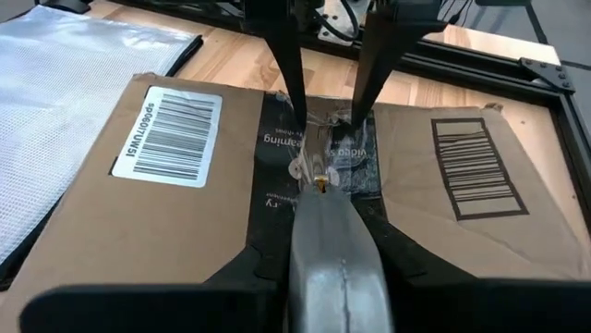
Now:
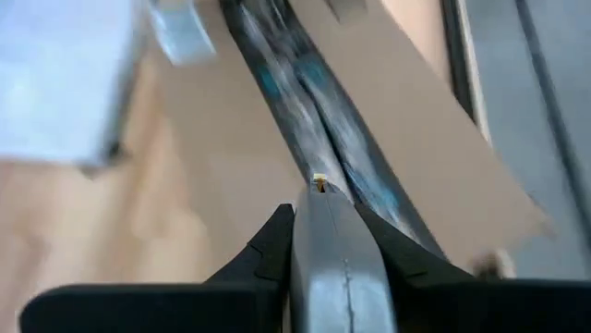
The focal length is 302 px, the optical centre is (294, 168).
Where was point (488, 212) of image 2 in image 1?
out of view
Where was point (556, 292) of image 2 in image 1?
on the gripper
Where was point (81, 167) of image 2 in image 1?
out of view
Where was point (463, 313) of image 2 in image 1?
on the gripper
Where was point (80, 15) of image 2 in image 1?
[86, 46]
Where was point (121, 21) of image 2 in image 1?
[129, 62]
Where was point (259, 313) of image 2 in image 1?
on the gripper
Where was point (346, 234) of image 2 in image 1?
on the gripper
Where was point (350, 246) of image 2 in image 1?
on the gripper
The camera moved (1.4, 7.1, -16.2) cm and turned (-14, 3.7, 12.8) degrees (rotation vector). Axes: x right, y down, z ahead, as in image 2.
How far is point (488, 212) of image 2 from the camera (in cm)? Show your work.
Match in image 1: out of view, so can't triangulate
Estimated depth ≈ 26.5 cm
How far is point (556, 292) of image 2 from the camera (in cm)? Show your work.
Match in image 1: it moves with the camera, so can't triangulate
Estimated depth ≈ 3.5 cm
